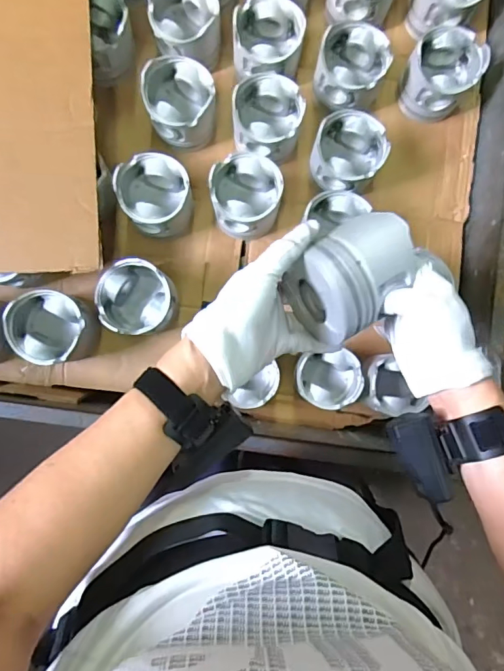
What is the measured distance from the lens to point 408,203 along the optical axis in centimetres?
67.0

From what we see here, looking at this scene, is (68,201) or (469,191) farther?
(469,191)

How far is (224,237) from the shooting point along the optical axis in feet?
2.238

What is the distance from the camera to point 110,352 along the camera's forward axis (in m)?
0.679

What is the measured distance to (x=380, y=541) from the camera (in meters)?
0.374

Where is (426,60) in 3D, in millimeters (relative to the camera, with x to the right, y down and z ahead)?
(237, -373, 649)

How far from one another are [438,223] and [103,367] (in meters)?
0.516

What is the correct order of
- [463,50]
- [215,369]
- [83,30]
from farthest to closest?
[463,50] → [83,30] → [215,369]

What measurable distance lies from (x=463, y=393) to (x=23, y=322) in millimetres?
537

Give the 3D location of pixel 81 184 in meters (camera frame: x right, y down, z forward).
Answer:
(-0.204, -0.182, 0.574)

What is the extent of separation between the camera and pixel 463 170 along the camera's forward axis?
68.3 centimetres

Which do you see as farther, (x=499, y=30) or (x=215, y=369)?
(x=499, y=30)

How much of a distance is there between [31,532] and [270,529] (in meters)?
0.158

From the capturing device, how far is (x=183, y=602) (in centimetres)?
29.4

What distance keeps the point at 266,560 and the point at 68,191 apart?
0.477m

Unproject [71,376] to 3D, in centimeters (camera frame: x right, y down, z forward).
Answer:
(-25.5, 5.8, 67.3)

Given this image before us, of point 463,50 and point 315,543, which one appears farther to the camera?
point 463,50

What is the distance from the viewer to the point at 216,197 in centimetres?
60.9

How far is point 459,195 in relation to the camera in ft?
2.239

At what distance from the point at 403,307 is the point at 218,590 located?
257 millimetres

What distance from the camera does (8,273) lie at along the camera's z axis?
0.587 metres

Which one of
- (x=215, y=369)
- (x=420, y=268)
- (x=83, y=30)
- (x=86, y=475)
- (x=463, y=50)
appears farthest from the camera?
(x=463, y=50)

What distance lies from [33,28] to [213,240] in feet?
1.083
